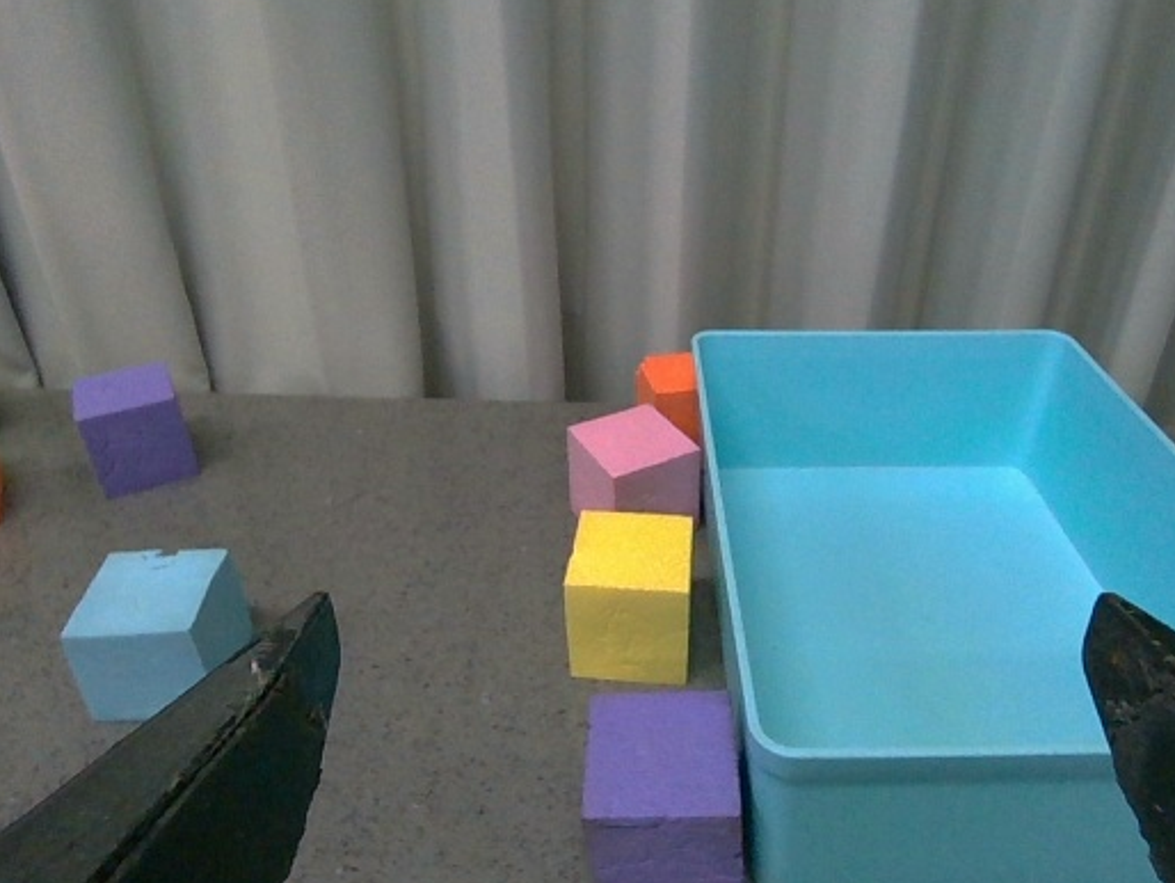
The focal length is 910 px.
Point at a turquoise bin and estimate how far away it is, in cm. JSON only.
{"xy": [929, 499], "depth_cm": 59.6}
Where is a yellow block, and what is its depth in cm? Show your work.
Position in the image: (629, 573)
Endpoints: (565, 594), (688, 599)
Apparent span = sqrt((688 - 565)^2 + (599 - 594)^2) = 123 px
Physical span ≈ 5.9 cm
Depth = focal length * physical span / apparent span = 910 * 5.9 / 123 = 43.7 cm
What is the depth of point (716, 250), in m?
0.69
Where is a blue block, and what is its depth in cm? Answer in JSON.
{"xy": [163, 618], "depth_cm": 41.5}
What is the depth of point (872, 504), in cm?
59.1
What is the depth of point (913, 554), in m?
0.55
